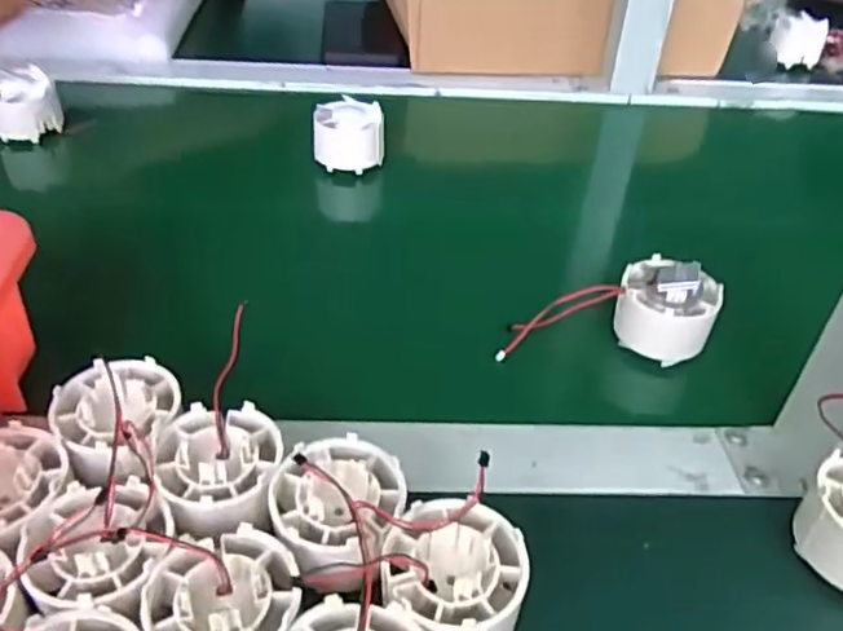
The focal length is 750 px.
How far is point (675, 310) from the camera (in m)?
0.388
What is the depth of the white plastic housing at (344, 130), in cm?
55.6
